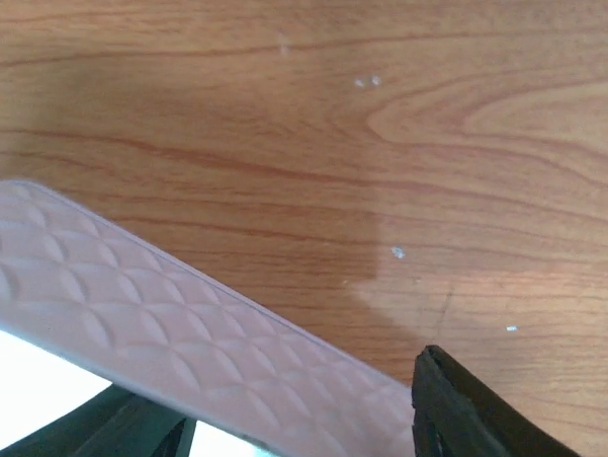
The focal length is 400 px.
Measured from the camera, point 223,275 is 114 mm away.
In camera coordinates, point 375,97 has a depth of 102 mm.
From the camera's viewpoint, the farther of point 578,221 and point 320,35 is point 578,221.
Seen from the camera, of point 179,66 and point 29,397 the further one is point 29,397.
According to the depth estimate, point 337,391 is 99 mm from the camera.
